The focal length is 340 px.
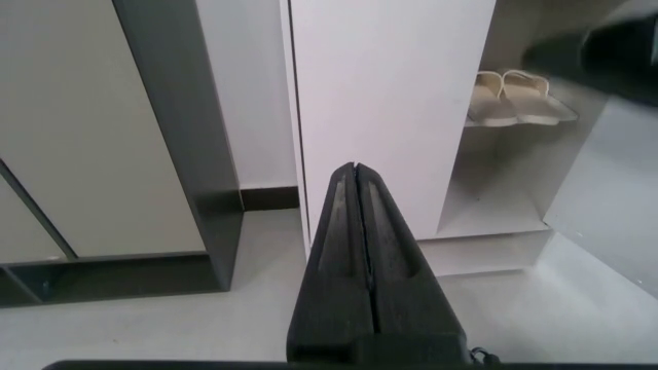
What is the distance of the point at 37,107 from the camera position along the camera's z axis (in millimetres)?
446

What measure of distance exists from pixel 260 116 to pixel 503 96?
48.4 cm

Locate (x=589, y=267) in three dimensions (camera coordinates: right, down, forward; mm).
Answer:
(572, 171, 735)

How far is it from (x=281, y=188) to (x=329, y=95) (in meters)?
0.463

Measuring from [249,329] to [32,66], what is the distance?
1.750 feet

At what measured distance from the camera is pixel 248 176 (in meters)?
0.857

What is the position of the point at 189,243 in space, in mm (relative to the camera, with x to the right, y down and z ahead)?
(-246, 97, 617)

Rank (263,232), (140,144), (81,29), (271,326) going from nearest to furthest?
(81,29)
(140,144)
(271,326)
(263,232)

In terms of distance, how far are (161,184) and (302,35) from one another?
0.314 meters

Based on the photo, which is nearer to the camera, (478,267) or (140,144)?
(140,144)

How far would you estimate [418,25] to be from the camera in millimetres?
406

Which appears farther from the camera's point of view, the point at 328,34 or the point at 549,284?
the point at 549,284

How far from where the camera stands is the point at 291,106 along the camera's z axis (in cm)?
45.8

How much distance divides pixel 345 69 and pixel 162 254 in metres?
0.472

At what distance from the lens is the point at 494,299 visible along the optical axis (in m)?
0.699

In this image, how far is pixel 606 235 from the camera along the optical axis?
552 millimetres

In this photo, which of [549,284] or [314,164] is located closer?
[314,164]

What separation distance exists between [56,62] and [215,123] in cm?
30.5

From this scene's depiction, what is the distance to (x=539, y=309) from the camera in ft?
2.236

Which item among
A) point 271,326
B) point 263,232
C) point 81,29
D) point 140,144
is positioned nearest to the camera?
point 81,29

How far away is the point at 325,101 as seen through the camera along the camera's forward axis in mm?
460

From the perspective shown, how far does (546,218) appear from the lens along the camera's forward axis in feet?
2.133

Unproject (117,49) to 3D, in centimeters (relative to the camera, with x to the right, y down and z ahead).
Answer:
(-24.7, -16.5, 40.4)
